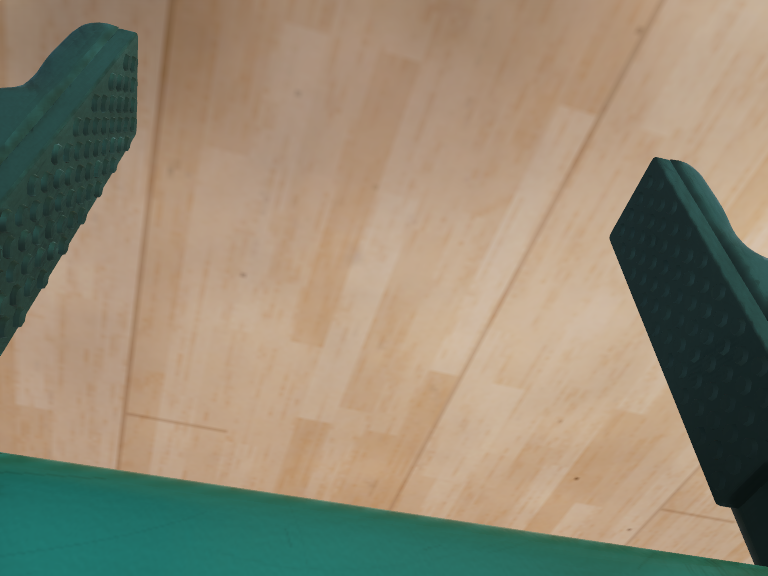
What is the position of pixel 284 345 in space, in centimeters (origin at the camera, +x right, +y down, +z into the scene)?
(-17.3, 10.0, 119.9)

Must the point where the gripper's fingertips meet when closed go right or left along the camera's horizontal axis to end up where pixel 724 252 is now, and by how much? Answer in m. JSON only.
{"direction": "right", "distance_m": 0.056}

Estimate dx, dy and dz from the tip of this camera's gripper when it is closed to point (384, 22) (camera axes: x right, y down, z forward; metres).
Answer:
(-0.002, -0.302, 0.718)

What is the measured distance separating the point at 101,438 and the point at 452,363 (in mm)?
699

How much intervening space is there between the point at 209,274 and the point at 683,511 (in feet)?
3.814

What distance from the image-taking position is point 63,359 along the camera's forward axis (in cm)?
120.9

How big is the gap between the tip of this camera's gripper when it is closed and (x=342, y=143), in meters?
0.840

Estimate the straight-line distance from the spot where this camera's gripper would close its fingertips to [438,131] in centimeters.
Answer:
83.6

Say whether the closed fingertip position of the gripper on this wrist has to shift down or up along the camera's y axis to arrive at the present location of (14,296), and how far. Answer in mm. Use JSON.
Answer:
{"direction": "down", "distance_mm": 31}

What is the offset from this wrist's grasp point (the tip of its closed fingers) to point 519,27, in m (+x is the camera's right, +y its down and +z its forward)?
(0.168, -0.299, 0.726)

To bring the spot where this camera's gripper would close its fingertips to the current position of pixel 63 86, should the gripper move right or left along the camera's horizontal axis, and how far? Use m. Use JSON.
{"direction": "left", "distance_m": 0.052}

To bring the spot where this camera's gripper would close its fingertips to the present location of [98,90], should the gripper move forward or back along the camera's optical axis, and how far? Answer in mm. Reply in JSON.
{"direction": "back", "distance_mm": 31}

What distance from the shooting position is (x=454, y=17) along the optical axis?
2.820ft

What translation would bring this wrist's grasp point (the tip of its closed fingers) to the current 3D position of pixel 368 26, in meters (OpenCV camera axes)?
(-0.022, -0.298, 0.721)

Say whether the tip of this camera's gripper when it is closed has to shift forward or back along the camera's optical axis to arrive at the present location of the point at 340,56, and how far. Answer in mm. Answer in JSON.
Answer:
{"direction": "forward", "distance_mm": 744}

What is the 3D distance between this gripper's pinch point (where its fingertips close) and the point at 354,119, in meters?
0.824

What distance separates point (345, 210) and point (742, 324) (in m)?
0.940

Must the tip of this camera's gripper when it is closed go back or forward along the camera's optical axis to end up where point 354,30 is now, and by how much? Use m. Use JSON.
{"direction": "forward", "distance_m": 0.724}

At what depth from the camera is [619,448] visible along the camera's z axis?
1.393 meters

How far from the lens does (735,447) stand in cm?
10.3
